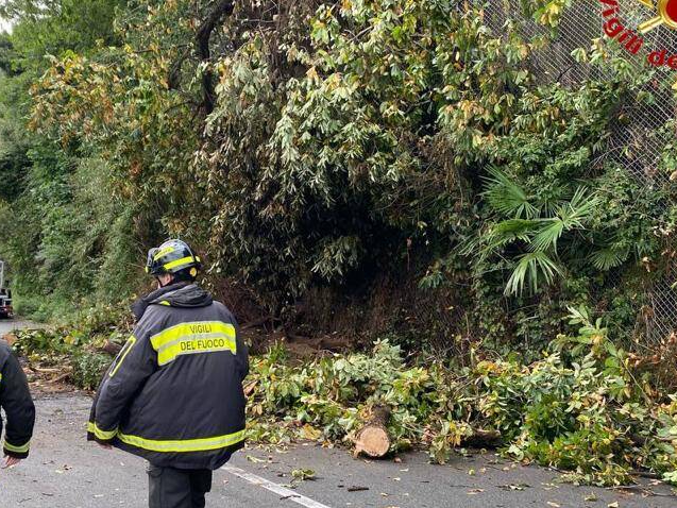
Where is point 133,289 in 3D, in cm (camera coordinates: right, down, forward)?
(-443, 77, 1764)

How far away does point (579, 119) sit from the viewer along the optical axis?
922cm

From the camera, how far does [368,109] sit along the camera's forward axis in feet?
30.5

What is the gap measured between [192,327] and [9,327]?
67.7ft

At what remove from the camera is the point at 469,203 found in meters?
9.98

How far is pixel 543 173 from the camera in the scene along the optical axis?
9.35 m

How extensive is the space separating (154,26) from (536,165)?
782 centimetres

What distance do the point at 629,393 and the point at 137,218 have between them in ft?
39.6

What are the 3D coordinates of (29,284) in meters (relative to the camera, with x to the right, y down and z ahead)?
(-11.77, 1.16, 30.75)

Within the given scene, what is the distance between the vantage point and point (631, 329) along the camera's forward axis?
29.0 feet

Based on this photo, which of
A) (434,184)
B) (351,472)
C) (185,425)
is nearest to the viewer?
(185,425)

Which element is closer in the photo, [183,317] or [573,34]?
[183,317]

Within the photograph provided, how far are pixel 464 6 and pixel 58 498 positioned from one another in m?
6.83

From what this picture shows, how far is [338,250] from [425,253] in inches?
45.2

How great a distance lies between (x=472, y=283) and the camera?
10279 mm

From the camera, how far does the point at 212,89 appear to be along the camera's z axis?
13.0 metres

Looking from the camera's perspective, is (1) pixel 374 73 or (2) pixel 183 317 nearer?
(2) pixel 183 317

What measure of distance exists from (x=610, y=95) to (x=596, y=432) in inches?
147

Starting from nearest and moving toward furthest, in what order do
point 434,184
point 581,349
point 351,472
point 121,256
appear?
point 351,472 < point 581,349 < point 434,184 < point 121,256

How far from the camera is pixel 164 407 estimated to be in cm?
389

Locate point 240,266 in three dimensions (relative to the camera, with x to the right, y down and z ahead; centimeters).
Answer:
(-145, 18, 1224)

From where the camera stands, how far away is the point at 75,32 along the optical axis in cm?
2179

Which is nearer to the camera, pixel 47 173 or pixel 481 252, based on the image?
pixel 481 252
